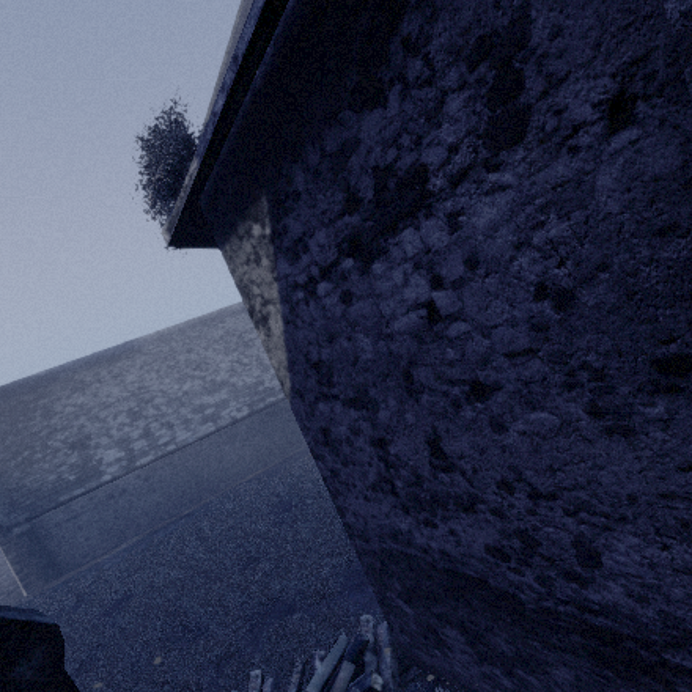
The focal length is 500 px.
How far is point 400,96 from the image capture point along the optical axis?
3.24 m

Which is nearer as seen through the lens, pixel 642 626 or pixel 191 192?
pixel 642 626

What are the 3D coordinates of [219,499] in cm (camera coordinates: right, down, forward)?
(-586, 720, 2309)

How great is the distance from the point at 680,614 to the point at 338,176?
12.6ft

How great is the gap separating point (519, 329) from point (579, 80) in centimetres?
132

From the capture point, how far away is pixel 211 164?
5655 mm

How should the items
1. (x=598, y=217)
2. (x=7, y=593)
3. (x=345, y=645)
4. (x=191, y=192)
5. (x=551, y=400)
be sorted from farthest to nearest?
(x=7, y=593) > (x=345, y=645) > (x=191, y=192) > (x=551, y=400) > (x=598, y=217)

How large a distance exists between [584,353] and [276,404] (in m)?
24.7

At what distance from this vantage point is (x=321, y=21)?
11.9 feet

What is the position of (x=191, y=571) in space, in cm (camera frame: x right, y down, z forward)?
(-433, 636, 1374)

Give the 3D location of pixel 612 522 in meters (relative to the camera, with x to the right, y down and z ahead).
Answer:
(1.70, 1.13, 3.03)

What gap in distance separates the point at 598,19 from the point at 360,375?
3371mm

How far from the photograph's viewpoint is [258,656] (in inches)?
342

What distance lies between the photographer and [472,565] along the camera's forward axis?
4.58 meters

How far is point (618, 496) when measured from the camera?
2924mm

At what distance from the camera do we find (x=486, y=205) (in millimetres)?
2963

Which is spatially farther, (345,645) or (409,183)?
(345,645)

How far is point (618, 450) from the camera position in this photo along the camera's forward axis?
281 cm

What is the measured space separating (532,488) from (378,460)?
212cm

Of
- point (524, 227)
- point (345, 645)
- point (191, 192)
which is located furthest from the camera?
point (345, 645)

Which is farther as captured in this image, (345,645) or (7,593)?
(7,593)

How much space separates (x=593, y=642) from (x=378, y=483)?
263cm

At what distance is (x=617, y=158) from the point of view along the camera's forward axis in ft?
7.52
